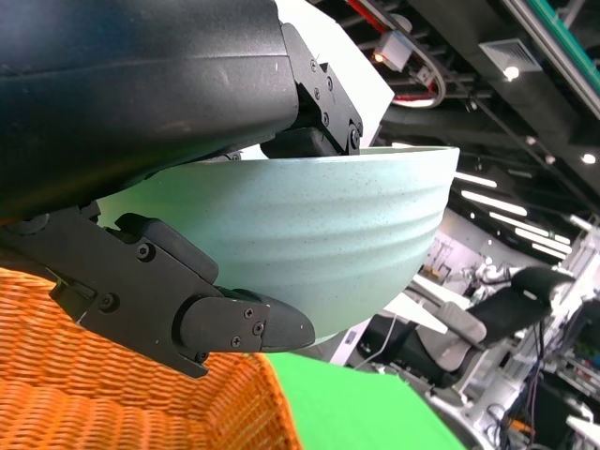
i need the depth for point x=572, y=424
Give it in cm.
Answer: around 115.6 cm
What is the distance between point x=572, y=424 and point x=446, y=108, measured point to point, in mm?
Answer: around 4898 mm
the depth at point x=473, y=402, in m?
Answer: around 2.591 m
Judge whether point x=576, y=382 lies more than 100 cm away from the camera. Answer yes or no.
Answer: yes
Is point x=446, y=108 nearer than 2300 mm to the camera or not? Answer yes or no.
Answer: no
